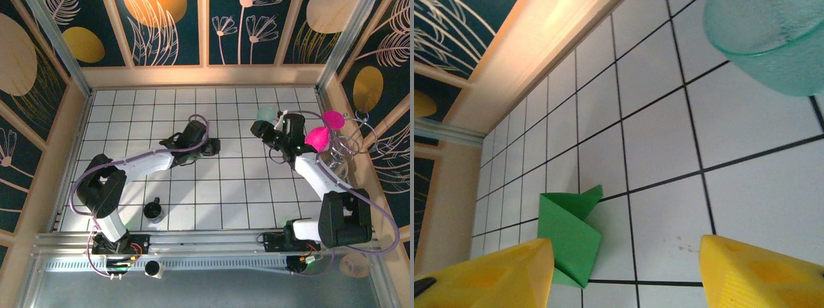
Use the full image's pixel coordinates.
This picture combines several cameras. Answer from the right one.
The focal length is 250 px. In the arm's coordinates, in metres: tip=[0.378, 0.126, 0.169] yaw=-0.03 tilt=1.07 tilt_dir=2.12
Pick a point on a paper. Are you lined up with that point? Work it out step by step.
Paper: pixel (569, 234)
Spot straight below the gripper: (765, 249)
Offset right in the image ≈ -0.211 m
Offset up in the image ≈ 0.022 m
Image right, in the arm's axes = (cos(yaw), sin(yaw)) = (cos(-0.03), sin(-0.03)) = (1.000, -0.030)
Image up, in the arm's axes = (-sin(yaw), cos(yaw)) = (0.030, 1.000)
Move = offset right * image right + offset up * image up = -0.211 * (1.000, -0.030) + 0.022 * (0.030, 1.000) = (-0.210, 0.028) m
New position = tip + move = (0.378, 0.126) + (-0.210, 0.028) = (0.168, 0.154) m
Distance to move = sqrt((-0.210)^2 + 0.028^2) = 0.212 m
Lined up (within 0.02 m)? 0.212 >= 0.02, so no
